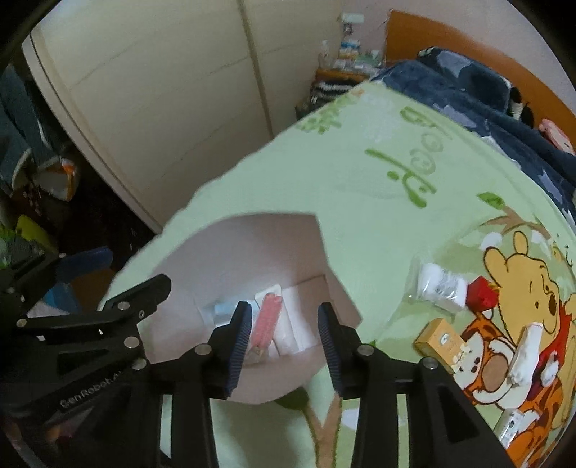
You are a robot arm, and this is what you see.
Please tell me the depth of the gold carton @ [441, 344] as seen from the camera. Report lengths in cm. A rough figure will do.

23 cm

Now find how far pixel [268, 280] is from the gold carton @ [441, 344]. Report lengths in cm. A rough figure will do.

27 cm

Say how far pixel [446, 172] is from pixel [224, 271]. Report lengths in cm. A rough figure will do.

54 cm

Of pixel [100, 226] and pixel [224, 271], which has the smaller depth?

pixel [224, 271]

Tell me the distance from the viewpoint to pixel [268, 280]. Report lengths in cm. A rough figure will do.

32 cm

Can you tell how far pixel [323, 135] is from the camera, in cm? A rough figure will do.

50 cm

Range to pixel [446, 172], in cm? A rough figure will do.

41 cm

